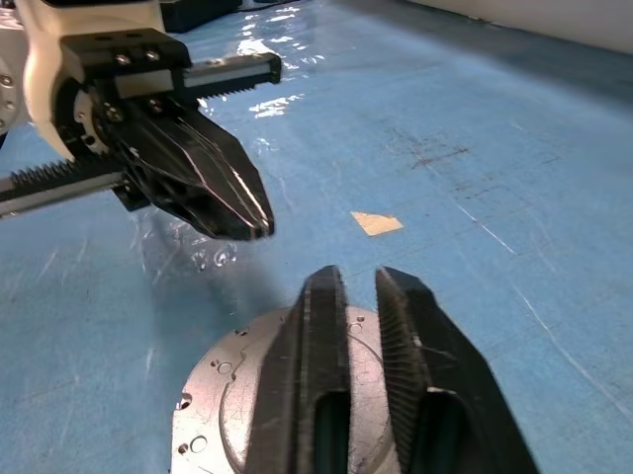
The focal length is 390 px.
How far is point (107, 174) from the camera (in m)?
0.14
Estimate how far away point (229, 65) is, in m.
0.15
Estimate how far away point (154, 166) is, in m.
0.12
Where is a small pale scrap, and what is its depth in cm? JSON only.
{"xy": [374, 224], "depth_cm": 25.8}
